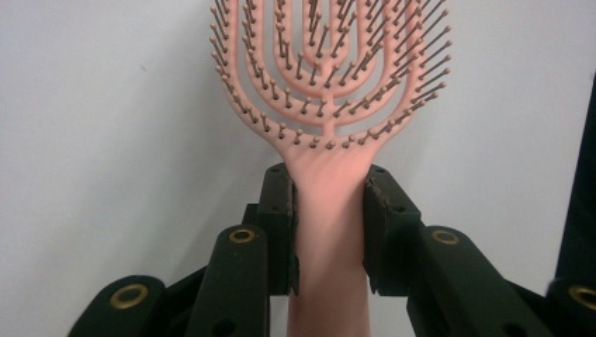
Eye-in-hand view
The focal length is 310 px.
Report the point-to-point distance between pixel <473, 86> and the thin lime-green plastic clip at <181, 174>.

Not in this picture.

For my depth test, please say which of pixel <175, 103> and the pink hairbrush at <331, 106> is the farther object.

Pixel <175, 103>.

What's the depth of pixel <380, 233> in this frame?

Approx. 0.076 metres.

